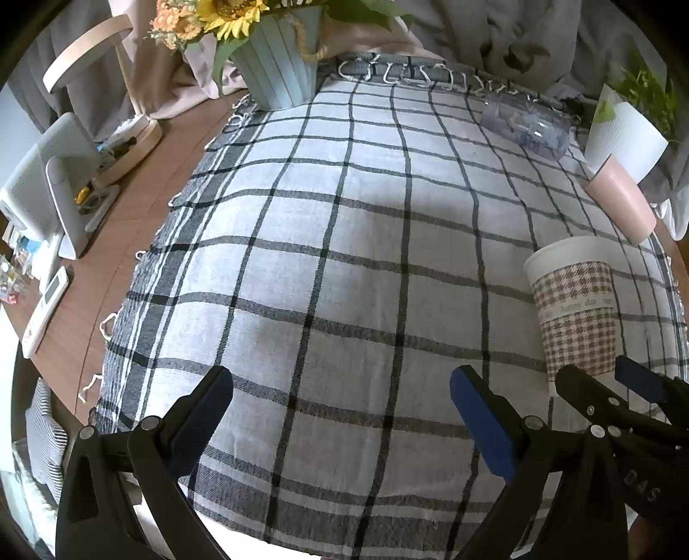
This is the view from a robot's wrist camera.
Question: From the camera, how far is the spot at (490, 477) (mm)? Number only.
Answer: 118

Question: Find the real distance, not the image one, between the spot at (364, 226) and the spot at (493, 149). Use mm. Number only.
Answer: 217

Question: Which is nearest the camera out of the spot at (364, 226) and the spot at (286, 137)?
Answer: spot at (364, 226)

Question: Checking: how far is the spot at (522, 414) from the spot at (490, 477) (mm)? Number only.
Answer: 48

